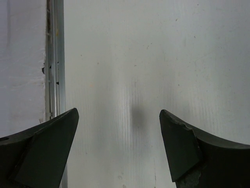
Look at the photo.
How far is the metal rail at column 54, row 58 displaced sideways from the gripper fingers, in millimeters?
I'd say 130 mm left.
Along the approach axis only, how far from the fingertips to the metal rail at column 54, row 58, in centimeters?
Approximately 15.7 cm.
